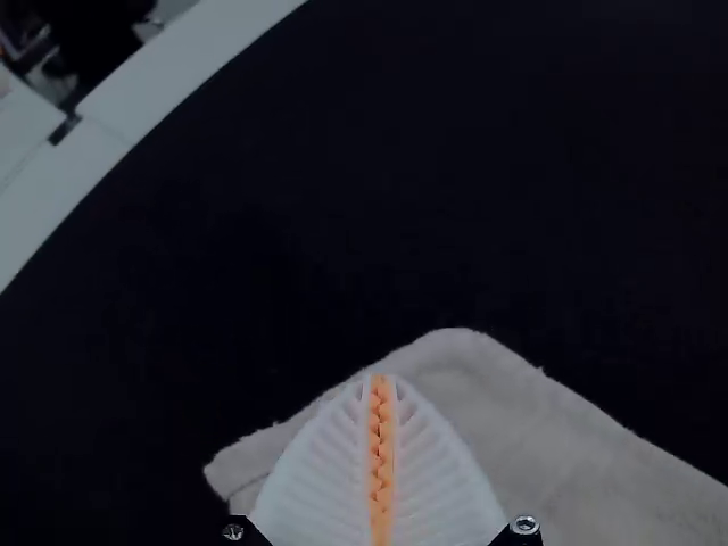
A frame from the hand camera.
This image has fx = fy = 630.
Quick sanity check: the towel at x=512, y=432 more than 0.09 m out from the camera? (yes/no)
Answer: yes
Quick sanity check: point x=341, y=50 more than 0.8 m out from the camera? (yes/no)
Answer: no
Quick sanity check: point x=117, y=485 more than 0.5 m out from the camera? (yes/no)
Answer: no
Quick sanity check: point x=522, y=381 more than 0.4 m out from the camera? (yes/no)
Answer: no
Quick sanity check: point x=139, y=322 more than 0.2 m out from the camera? (yes/no)
Answer: yes
